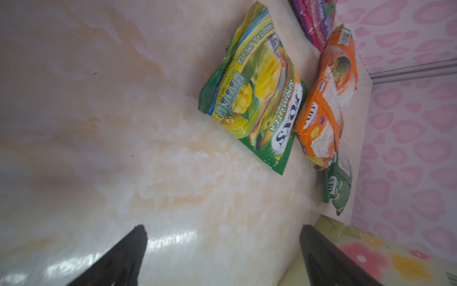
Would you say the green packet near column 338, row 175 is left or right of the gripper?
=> Pretty sure it's right.
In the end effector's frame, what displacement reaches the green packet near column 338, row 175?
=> It's 234 mm right, 114 mm down and 199 mm forward.
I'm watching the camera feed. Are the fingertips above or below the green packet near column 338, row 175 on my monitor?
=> In the 2D image, the fingertips are below the green packet near column 338, row 175.
